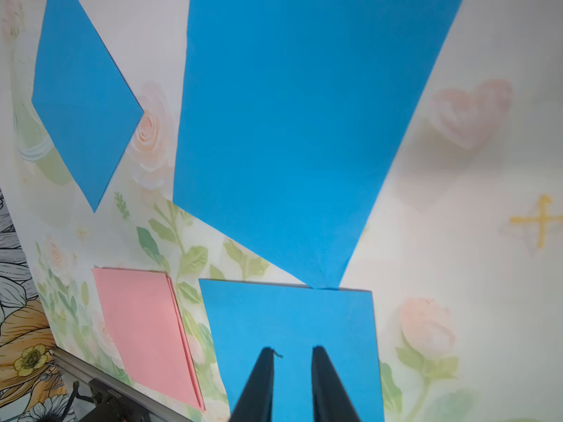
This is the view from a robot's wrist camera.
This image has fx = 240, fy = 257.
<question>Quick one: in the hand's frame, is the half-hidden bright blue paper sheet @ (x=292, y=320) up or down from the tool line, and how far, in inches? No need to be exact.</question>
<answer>Down: 4 inches</answer>
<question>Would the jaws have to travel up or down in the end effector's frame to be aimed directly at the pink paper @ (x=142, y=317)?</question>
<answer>Down</answer>
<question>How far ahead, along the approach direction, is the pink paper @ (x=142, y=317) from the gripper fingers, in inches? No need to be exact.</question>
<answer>7 inches</answer>
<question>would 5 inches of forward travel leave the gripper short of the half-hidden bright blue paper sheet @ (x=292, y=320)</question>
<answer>No</answer>
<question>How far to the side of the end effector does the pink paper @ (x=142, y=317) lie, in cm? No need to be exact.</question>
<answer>Left: 22 centimetres</answer>
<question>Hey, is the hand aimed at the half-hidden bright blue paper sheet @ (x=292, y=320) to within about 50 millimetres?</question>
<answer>No</answer>
